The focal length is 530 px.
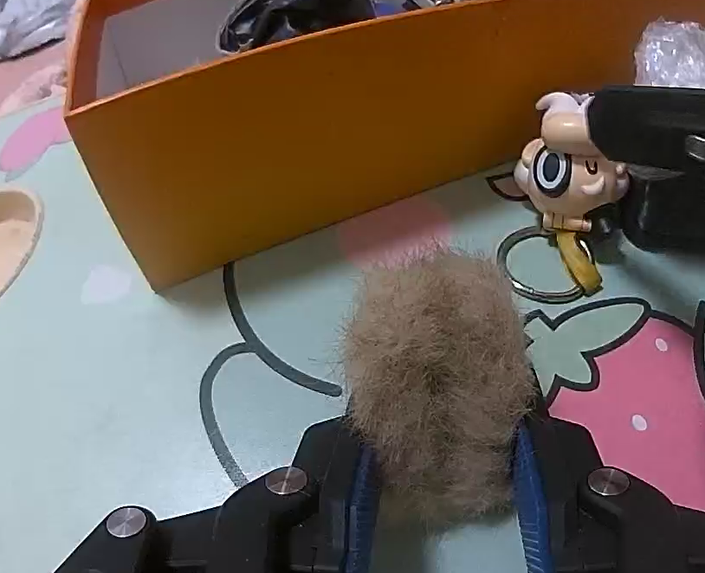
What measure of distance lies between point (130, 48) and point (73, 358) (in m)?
0.14

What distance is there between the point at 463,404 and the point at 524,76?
106 millimetres

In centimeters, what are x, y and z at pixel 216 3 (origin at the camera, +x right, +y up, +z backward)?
(-6.5, 12.2, -20.8)

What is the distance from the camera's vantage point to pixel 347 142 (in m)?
0.14

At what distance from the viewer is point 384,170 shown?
159 millimetres

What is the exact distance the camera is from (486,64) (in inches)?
5.51

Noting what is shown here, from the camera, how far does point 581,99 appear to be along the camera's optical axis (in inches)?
5.50

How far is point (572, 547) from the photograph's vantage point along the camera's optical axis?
0.07 metres

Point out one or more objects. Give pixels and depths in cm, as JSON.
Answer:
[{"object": "orange box", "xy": [364, 123], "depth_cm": 14.1}, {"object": "cartoon figure keychain", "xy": [567, 175], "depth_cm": 13.6}, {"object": "pouch", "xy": [684, 218], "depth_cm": 13.5}, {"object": "brown fur ball", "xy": [442, 374], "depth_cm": 9.8}]

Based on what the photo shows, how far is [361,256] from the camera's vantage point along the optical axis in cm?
16.0

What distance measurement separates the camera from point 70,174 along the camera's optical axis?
207mm

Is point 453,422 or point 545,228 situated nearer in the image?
point 453,422

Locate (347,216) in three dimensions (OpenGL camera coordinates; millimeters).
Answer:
(-2, 22, -169)

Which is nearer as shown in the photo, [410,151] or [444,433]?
[444,433]

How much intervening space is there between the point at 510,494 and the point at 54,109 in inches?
10.99

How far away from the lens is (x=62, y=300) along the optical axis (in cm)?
16.3

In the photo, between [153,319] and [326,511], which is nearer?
[326,511]

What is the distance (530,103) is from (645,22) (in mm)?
54
